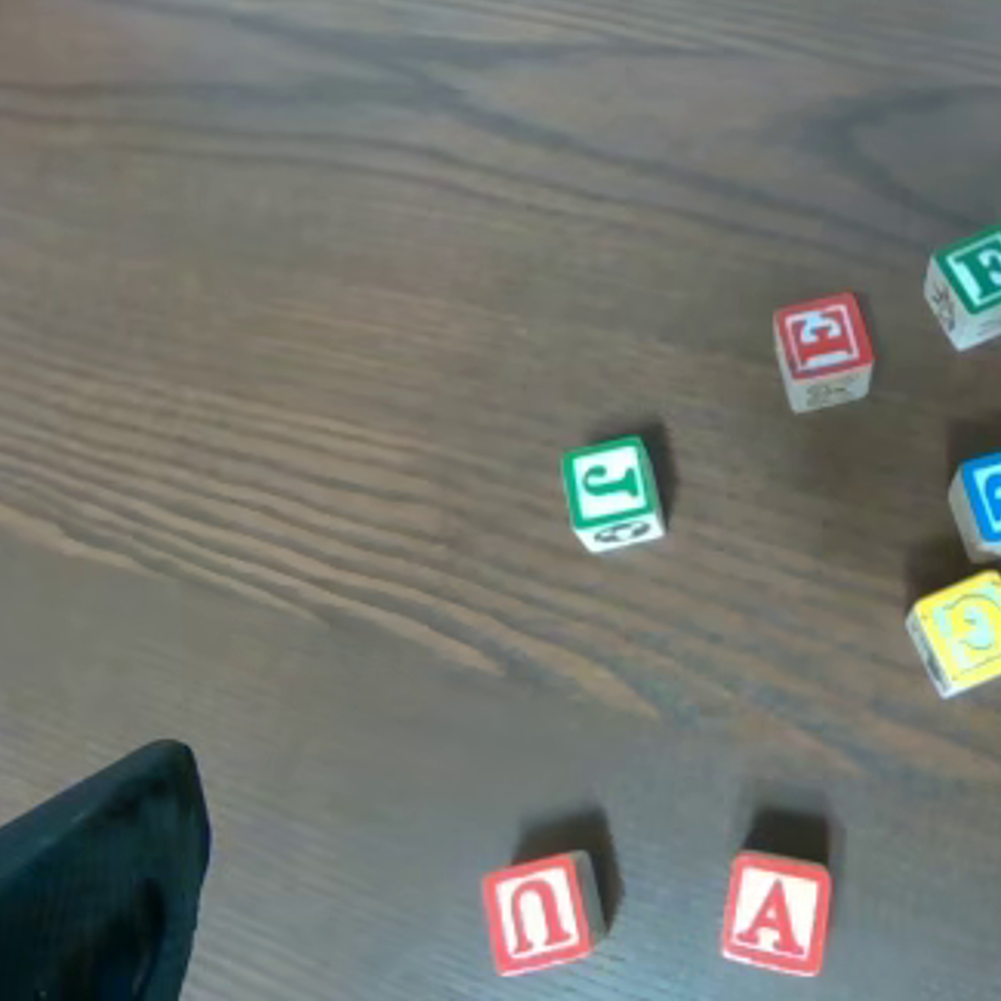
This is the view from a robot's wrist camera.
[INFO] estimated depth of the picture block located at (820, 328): 36.5 centimetres
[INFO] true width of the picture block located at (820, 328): 3.2 centimetres
